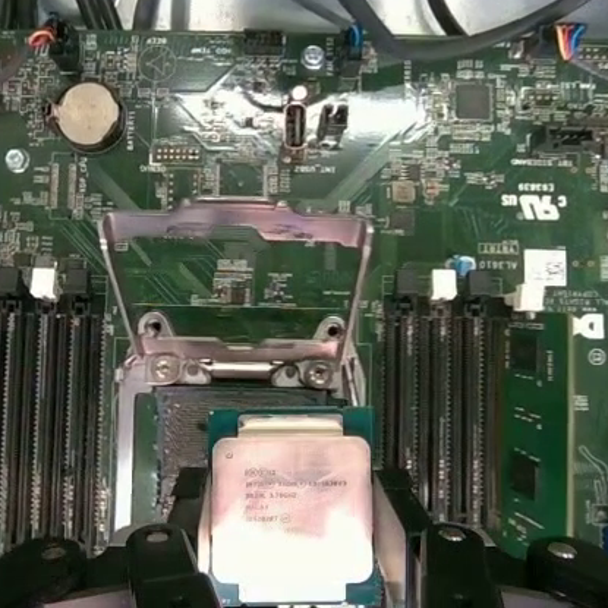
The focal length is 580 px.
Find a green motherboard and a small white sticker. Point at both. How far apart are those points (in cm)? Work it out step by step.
Green motherboard: pixel (500, 167), depth ≈ 18.4 cm
Small white sticker: pixel (545, 265), depth ≈ 18.1 cm
Gap in the image plane ≈ 3.4 cm
Depth gap = 18.4 - 18.1 = 0.3 cm
Total distance = sqrt(gap in the image plane^2 + depth gap^2) = sqrt(3.4^2 + 0.3^2) = 3.4 cm
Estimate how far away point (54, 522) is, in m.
0.176
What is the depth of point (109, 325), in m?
0.181
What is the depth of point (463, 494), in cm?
17.4
